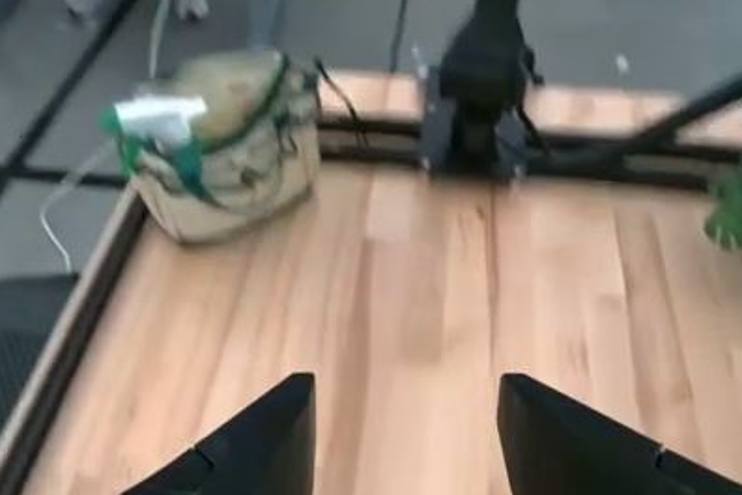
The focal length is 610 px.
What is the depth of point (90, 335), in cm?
59.9
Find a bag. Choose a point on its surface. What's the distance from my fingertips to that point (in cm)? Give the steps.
Where the fingertips would meet: pixel (412, 406), depth ≈ 11.0 cm
Bag: pixel (225, 183), depth ≈ 58.7 cm
Ahead = object depth - fingertip depth = 58.7 - 11.0 = 47.7 cm
Right of the fingertips ≈ -13.7 cm
Down from the fingertips ≈ -13.2 cm
Straight-line distance = √(ahead² + right² + down²) = √(47.7² + (-13.7)² + (-13.2)²) = 51.4 cm
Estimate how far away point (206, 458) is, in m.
0.073
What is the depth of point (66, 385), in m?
0.563
